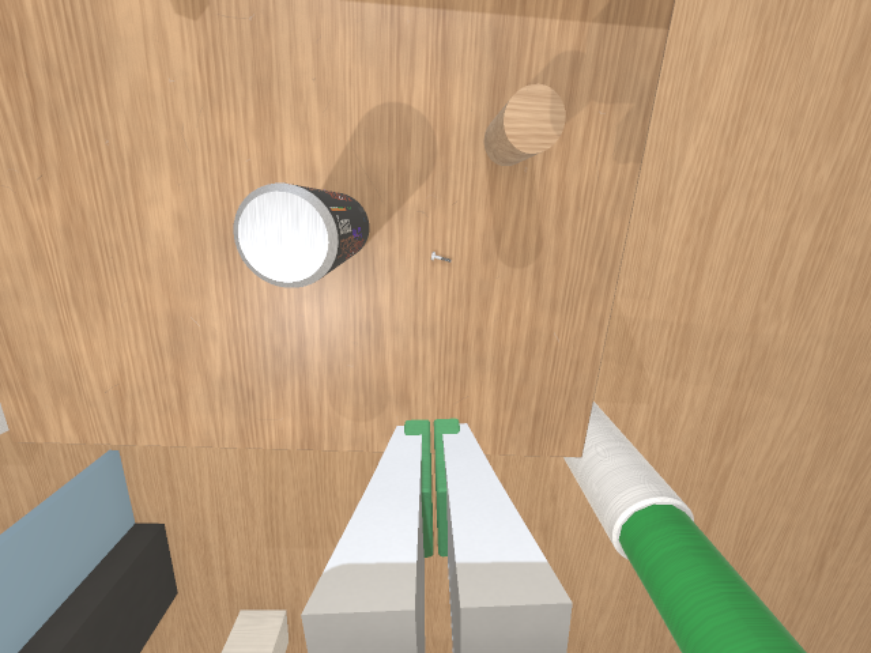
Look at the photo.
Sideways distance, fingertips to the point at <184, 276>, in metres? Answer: left by 0.211 metres
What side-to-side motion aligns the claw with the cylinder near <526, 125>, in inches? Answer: right by 2.4 inches
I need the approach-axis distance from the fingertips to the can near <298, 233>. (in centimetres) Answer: 10.8 centimetres
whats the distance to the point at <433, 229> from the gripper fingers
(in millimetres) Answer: 247 millimetres
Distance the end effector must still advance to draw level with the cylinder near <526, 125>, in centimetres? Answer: 16.7 centimetres
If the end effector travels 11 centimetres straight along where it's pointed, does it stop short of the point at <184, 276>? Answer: yes
